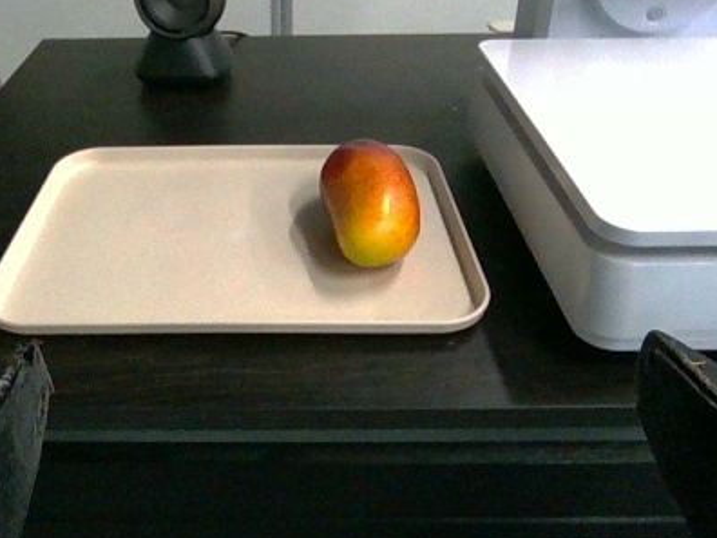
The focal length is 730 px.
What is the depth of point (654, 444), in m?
0.098
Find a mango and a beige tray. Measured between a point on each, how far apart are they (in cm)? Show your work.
Mango: pixel (368, 183), depth: about 45.3 cm
Beige tray: pixel (178, 238), depth: about 50.0 cm
Offset in the image plane: about 12.9 cm
Depth offset = 50.0 - 45.3 = 4.7 cm
Total distance = sqrt(offset in the image plane^2 + depth offset^2) = sqrt(12.9^2 + 4.7^2) = 13.7 cm
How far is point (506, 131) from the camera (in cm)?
49.4
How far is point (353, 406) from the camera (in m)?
0.375
